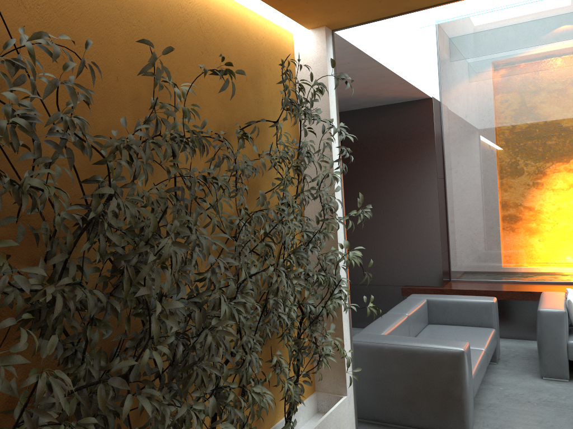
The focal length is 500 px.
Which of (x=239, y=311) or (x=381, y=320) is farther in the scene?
(x=381, y=320)

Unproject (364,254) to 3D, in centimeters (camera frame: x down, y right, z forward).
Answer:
(54, 106, 676)

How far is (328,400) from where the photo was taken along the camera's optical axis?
11.6 feet

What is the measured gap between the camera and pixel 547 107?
6028 mm

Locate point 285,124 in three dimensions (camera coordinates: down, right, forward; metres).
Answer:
(-0.62, -0.01, 3.41)

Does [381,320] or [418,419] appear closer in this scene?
[418,419]

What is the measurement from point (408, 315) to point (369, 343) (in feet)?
3.26

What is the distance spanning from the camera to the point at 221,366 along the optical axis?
7.04ft

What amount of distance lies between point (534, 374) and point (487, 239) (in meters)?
2.09

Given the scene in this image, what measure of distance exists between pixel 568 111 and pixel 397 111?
2.01 meters

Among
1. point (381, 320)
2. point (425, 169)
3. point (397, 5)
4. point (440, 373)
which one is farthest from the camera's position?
point (425, 169)

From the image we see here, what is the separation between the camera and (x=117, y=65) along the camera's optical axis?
6.97 feet

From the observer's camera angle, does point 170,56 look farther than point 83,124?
Yes

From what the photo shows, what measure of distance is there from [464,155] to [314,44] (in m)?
3.74

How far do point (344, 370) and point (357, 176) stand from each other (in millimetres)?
3679

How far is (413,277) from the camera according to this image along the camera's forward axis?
6.44 metres

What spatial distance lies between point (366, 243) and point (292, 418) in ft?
12.3

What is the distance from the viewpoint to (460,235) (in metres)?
6.60

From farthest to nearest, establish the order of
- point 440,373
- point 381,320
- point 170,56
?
1. point 381,320
2. point 440,373
3. point 170,56

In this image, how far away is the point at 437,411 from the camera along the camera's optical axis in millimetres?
3642

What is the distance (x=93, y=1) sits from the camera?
6.66 feet

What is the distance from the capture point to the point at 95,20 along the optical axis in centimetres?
204

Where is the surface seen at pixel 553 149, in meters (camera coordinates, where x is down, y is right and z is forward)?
(-0.78, 3.24, 6.02)
